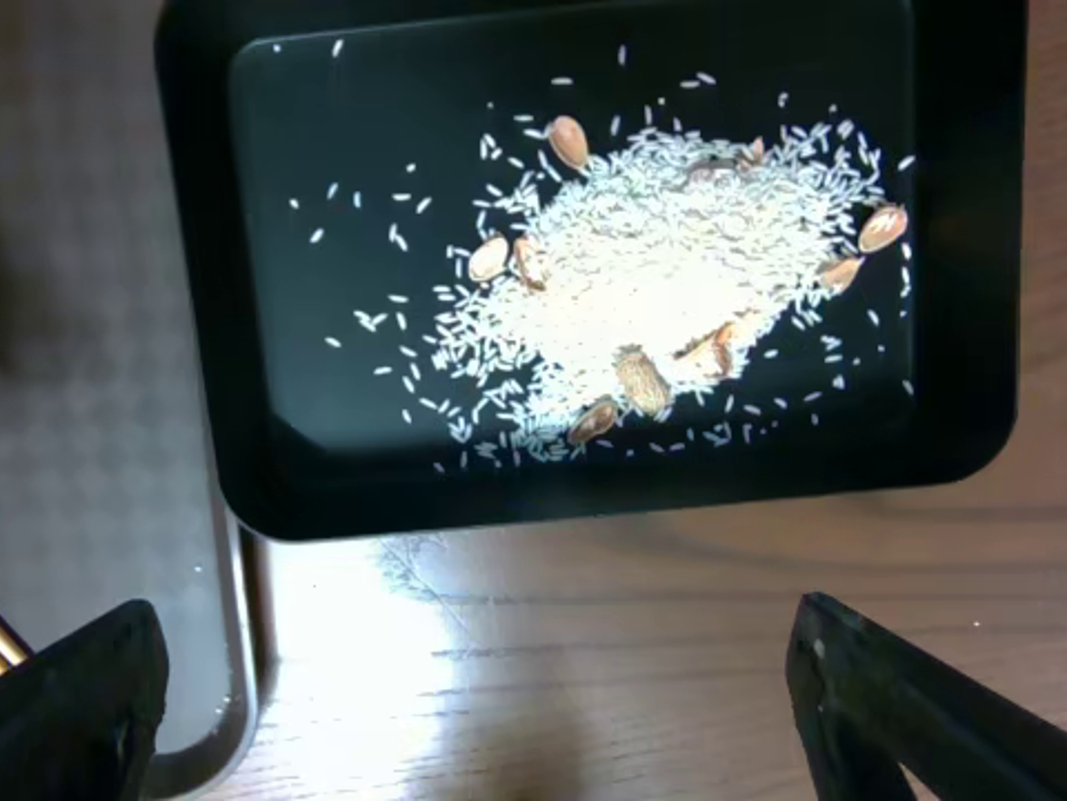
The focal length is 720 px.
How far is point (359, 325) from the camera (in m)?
0.275
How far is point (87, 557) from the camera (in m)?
0.291
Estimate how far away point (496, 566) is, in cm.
29.4
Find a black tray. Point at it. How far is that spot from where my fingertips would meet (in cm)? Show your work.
Where the fingertips would meet: pixel (461, 662), depth ≈ 9.5 cm
Black tray: pixel (343, 114), depth ≈ 26.3 cm
Forward = object depth − fingertip depth = 26.3 − 9.5 = 16.8 cm
Right of the fingertips ≈ -4.3 cm
Down from the fingertips ≈ -13.8 cm
Distance = √(forward² + right² + down²) = √(16.8² + (-4.3)² + (-13.8)²) = 22.2 cm
